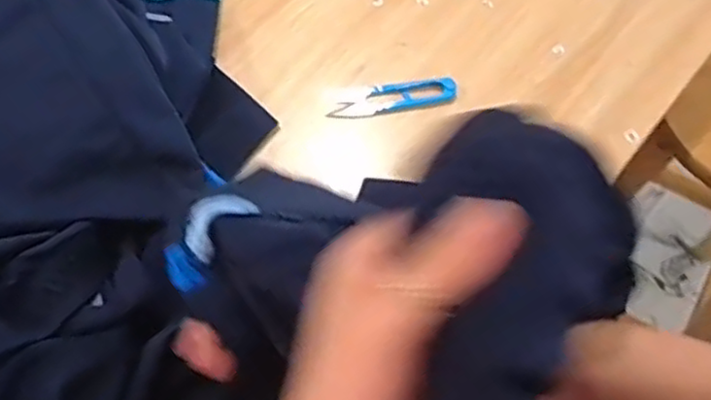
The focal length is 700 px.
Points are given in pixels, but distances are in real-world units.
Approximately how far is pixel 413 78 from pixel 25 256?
0.37 meters

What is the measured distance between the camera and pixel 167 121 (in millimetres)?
549

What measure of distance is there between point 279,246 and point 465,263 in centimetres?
18.1

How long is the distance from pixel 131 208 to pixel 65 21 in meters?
0.15

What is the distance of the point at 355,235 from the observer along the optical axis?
25.4cm

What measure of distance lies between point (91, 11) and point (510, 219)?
44.0 centimetres

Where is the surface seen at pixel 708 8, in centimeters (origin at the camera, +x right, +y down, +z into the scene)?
(34.6, -18.8, 68.5)

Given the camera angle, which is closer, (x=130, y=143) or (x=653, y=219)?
(x=130, y=143)

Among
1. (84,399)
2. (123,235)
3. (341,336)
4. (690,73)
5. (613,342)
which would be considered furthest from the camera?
(690,73)

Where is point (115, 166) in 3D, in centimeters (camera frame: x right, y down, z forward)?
(-18.0, -2.5, 52.4)

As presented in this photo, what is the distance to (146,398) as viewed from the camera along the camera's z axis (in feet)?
1.58

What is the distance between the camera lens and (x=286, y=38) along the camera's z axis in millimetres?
676

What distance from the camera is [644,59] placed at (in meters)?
0.66

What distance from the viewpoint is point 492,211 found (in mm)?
230

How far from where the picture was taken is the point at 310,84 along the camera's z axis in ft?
2.15

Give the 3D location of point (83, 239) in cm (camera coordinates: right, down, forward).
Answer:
(-19.6, 2.8, 50.3)

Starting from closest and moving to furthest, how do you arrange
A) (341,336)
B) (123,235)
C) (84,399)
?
(341,336), (84,399), (123,235)

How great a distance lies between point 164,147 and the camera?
54.3 cm

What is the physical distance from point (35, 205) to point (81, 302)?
3.01 inches

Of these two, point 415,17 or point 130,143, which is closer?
point 130,143

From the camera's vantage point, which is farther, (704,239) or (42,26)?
(704,239)

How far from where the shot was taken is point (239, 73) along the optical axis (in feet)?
2.14

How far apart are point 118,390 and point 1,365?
0.240ft
